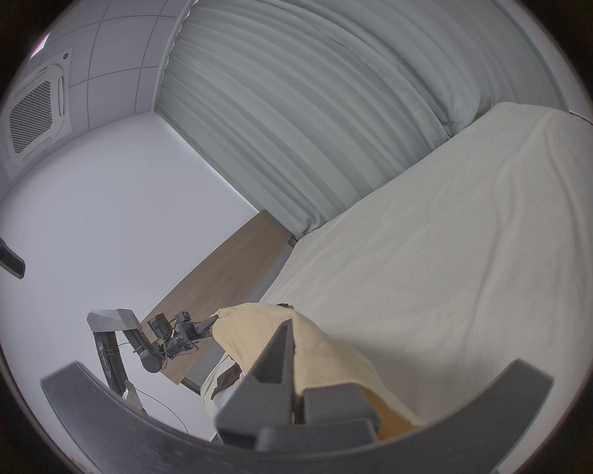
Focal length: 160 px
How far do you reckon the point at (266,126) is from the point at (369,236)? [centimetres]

approximately 107.0 centimetres

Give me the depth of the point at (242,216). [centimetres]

approximately 148.1 centimetres

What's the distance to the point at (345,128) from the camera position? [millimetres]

approximately 889 millimetres

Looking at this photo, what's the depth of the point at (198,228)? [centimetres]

approximately 117.7 centimetres

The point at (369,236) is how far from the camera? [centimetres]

approximately 64.2 centimetres

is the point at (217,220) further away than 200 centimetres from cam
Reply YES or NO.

NO

